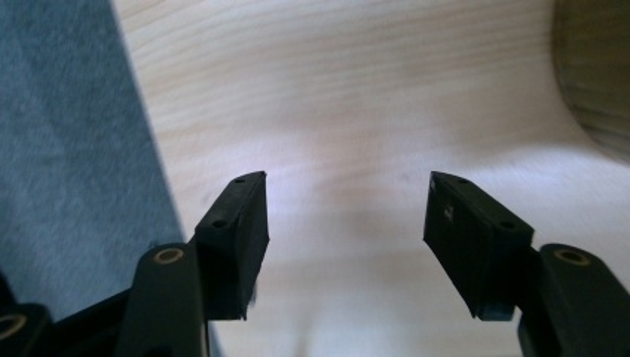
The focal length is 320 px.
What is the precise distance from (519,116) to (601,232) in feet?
0.29

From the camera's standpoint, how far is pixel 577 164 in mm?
172

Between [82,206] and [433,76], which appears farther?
[82,206]

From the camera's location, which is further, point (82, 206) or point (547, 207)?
point (82, 206)

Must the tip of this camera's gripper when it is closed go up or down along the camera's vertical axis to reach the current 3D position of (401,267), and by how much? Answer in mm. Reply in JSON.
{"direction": "down", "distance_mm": 47}

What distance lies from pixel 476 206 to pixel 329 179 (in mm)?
109

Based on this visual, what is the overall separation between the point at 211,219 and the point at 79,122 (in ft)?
3.40

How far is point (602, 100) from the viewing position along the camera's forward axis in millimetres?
160

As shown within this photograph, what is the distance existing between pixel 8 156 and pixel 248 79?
1146 millimetres

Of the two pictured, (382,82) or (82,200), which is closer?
(382,82)

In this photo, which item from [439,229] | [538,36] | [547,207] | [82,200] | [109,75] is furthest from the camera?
[82,200]

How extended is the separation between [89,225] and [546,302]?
3.893ft

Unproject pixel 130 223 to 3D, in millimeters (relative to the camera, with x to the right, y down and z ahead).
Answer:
(-563, 134, 972)

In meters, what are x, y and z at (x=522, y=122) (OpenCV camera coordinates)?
(0.108, -0.030, 0.167)

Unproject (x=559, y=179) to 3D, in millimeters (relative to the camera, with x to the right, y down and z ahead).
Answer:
(134, 0, 175)

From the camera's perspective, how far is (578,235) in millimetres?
185

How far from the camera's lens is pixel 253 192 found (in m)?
0.09

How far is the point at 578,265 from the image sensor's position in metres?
0.06

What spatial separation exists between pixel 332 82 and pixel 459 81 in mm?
65

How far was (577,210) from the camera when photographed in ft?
0.59

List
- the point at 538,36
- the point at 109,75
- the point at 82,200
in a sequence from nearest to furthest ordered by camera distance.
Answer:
the point at 538,36
the point at 109,75
the point at 82,200

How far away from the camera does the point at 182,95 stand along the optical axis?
17.4cm

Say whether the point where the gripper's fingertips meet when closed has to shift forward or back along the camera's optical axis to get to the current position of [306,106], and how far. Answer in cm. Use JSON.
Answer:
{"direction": "forward", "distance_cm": 5.8}

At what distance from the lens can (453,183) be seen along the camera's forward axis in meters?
0.09

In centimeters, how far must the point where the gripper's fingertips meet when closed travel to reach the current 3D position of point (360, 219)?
8.1

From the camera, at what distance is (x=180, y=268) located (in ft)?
0.21

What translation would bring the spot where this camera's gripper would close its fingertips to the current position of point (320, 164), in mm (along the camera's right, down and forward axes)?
(-7, -16, 68)
